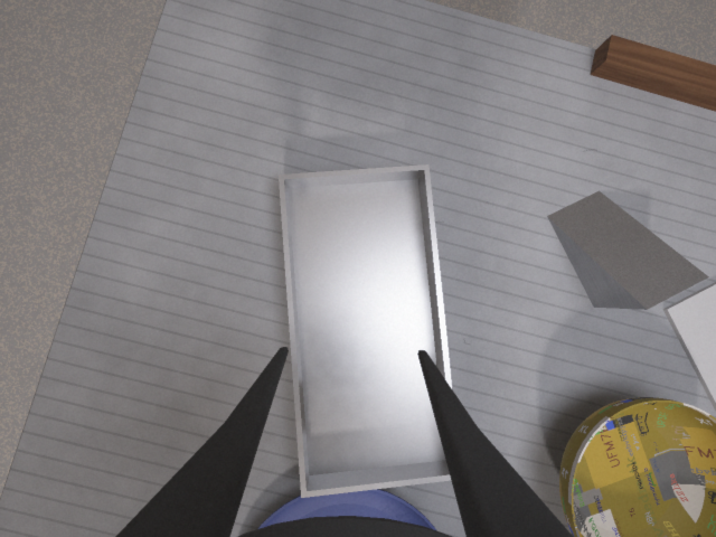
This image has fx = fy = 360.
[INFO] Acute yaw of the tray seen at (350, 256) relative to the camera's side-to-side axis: 85°
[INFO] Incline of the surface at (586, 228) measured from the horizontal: 31°
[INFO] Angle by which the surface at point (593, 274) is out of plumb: 0°
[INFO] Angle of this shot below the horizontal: 85°
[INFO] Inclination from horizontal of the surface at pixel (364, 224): 0°
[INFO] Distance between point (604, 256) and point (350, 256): 15.5 cm
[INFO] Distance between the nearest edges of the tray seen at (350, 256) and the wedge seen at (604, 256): 8.2 cm
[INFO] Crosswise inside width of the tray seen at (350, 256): 8.5 cm
